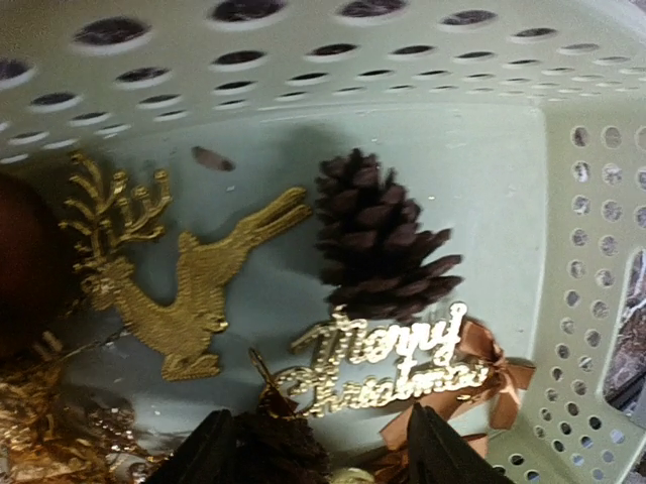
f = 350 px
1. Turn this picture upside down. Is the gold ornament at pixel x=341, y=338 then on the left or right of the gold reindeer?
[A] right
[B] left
[B]
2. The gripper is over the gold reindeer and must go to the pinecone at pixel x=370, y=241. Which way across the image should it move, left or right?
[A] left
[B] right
[B]
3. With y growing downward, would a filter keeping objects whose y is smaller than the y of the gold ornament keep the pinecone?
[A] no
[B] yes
[B]
